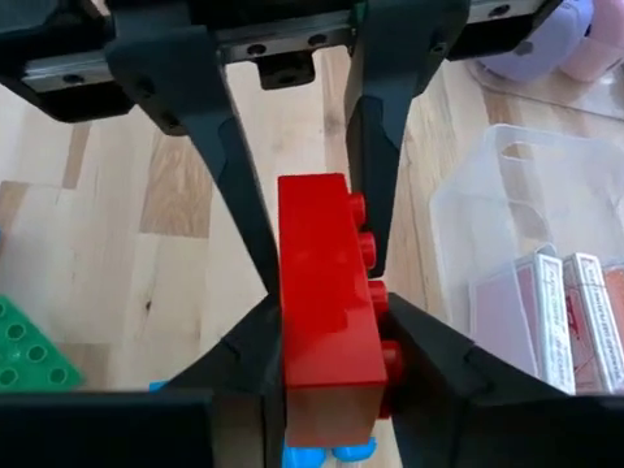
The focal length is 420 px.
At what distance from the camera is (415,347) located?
0.076 meters

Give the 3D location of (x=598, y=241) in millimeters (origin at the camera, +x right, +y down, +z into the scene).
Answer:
(270, 7, 407)

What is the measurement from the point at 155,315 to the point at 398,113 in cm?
20.1

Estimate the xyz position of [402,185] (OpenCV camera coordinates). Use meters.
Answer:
(0.076, -0.041, 0.361)

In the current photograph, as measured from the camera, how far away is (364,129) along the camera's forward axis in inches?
4.84

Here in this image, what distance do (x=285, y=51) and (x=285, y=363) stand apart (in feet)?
0.344

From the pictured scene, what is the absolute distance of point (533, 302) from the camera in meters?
0.272

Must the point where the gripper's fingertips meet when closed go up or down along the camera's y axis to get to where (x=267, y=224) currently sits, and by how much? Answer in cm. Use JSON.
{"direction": "up", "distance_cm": 2.2}

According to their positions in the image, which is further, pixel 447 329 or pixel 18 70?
pixel 18 70

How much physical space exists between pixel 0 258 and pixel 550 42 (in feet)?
1.600

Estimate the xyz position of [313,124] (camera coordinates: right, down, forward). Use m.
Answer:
(0.001, -0.093, 0.358)

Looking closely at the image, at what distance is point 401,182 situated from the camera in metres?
0.362

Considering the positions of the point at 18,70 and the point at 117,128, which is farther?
the point at 117,128

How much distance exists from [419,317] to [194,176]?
248 millimetres

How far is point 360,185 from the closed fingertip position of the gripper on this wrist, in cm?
3.8

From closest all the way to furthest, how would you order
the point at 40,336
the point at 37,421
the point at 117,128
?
1. the point at 37,421
2. the point at 40,336
3. the point at 117,128

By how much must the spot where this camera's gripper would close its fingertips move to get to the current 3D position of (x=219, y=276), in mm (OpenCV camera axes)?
(-68, 9, 171)

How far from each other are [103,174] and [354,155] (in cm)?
21.7

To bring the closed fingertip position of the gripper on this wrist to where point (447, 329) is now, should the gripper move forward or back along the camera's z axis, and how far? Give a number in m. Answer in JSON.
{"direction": "back", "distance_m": 0.026}

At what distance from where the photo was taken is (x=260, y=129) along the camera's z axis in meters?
0.339

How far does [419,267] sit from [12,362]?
0.271 m

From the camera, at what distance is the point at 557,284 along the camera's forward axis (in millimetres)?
274

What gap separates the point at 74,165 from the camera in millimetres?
280

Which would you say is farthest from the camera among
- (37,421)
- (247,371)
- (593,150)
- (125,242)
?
(593,150)

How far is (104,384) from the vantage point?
23.5 centimetres

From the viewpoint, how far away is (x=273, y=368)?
0.067 m

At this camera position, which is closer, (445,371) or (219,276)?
(445,371)
